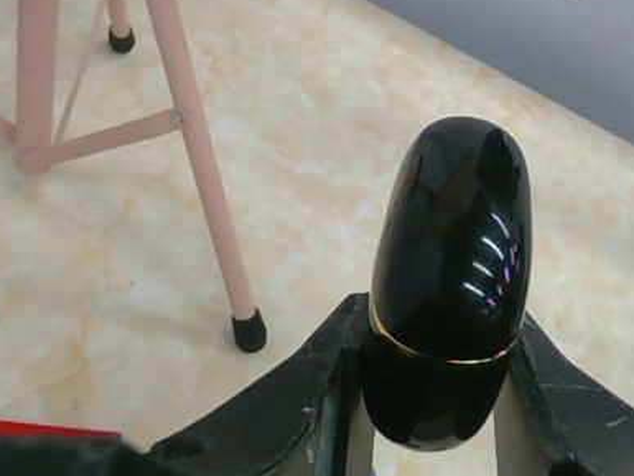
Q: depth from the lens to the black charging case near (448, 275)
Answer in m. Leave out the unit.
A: 0.102
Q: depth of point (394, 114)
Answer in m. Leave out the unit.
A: 0.668
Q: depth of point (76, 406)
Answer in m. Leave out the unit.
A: 0.408
